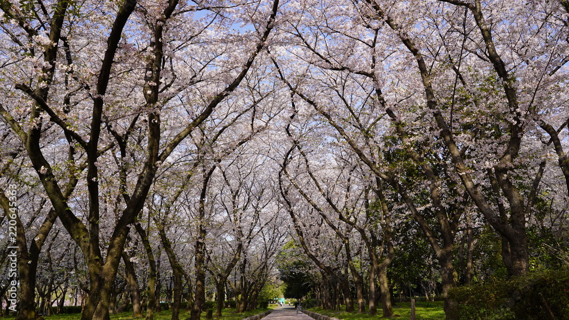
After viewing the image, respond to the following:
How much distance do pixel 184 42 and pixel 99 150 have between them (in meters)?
3.58

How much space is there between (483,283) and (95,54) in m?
11.6

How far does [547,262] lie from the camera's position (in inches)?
691

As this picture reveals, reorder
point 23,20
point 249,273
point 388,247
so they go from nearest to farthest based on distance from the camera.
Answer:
1. point 23,20
2. point 388,247
3. point 249,273

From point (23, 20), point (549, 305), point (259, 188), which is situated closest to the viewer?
point (549, 305)

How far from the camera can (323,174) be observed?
22.9 metres

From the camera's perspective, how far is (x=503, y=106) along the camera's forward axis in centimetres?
973

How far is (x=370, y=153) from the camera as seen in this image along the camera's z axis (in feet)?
43.4

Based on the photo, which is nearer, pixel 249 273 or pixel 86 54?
pixel 86 54

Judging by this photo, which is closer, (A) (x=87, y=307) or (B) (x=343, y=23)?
(A) (x=87, y=307)

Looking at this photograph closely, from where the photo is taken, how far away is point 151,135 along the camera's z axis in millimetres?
7492

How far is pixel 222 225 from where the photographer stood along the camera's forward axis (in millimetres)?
16453

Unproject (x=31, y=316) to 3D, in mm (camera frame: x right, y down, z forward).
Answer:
(-6912, 4282, 9922)

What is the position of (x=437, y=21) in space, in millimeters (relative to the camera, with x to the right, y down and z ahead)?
(4375, -3961, 10383)

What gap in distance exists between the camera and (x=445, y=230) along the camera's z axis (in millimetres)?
10430

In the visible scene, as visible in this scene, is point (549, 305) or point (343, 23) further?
point (343, 23)

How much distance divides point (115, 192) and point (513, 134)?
1154 cm

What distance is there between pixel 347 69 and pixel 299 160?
433 inches

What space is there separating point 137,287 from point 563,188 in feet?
71.5

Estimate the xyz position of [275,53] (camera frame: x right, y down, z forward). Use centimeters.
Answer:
(-35, -397, 1357)

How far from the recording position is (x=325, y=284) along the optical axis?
1334 inches

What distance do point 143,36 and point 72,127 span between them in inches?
166

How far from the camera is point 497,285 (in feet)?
22.1
